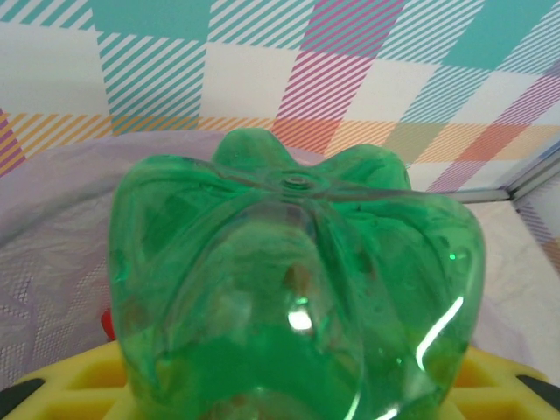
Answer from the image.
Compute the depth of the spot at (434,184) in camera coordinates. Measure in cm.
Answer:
~64.1 cm
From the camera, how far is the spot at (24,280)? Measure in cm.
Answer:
~16.3 cm
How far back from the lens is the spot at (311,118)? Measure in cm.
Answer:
~41.0 cm
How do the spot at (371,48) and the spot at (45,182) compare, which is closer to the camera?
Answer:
The spot at (45,182)
